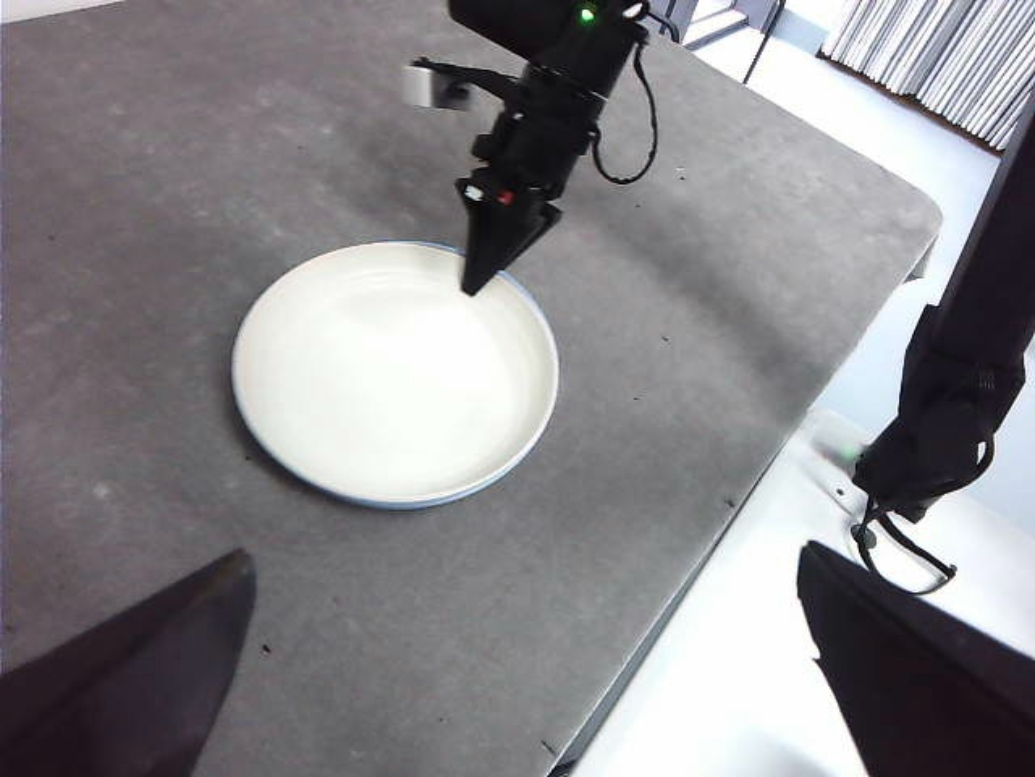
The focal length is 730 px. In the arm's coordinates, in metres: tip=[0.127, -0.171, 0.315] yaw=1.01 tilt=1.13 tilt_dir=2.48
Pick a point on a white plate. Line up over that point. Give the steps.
White plate: at (400, 389)
Spot straight below the gripper: below the picture
Offset right in the picture ≈ -0.038 m
Offset up in the picture ≈ 0.294 m
Picture right, in the arm's axes = (cos(yaw), sin(yaw)) = (cos(1.01), sin(1.01)) = (0.532, 0.847)
Picture up, in the arm's axes = (-sin(yaw), cos(yaw)) = (-0.847, 0.532)
Move = offset right × picture right + offset up × picture up = -0.038 × (0.532, 0.847) + 0.294 × (-0.847, 0.532) = (-0.269, 0.124) m
New position = tip + move = (0.127, -0.171) + (-0.269, 0.124) = (-0.142, -0.047) m
Distance to move = √((-0.269)² + 0.124²) = 0.296 m
Lined up before the move (within 0.02 m)? 0.296 ≥ 0.02, so no
